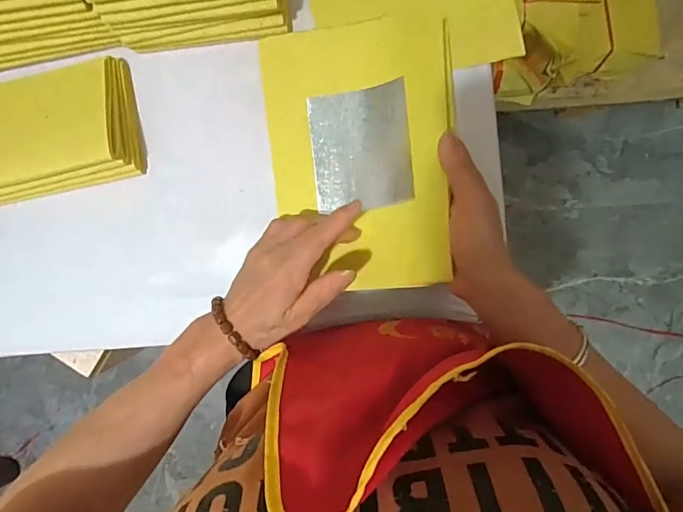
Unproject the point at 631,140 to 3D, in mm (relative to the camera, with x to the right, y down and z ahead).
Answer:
(820, -326, 1270)

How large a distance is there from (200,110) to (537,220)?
1123 millimetres

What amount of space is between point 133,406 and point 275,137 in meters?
0.24

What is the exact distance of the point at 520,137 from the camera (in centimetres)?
127.6

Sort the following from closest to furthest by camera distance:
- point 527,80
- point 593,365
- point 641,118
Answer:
point 593,365, point 527,80, point 641,118

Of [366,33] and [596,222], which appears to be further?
[596,222]

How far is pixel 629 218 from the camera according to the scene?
4.258ft

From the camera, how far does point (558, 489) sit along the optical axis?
0.17 meters

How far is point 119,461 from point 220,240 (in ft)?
0.87

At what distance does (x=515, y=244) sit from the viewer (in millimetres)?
1336

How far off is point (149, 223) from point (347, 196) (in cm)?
25.9

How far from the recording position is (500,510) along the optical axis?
16.7 centimetres

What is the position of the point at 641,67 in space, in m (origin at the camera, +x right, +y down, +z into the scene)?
(0.773, -0.486, 1.152)

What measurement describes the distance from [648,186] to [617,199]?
0.09 meters

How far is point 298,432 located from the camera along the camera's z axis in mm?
215

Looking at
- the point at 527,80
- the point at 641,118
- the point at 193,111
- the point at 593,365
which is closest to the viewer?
the point at 593,365

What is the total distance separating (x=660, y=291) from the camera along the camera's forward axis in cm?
128.8

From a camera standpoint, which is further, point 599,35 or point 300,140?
point 599,35

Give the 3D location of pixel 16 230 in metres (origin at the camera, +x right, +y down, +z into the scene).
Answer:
(-0.353, -0.028, 0.488)

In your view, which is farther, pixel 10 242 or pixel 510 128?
pixel 510 128

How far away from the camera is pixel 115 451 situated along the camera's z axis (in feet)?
1.02

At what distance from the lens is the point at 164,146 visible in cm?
48.6

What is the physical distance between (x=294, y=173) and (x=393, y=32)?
0.14 m
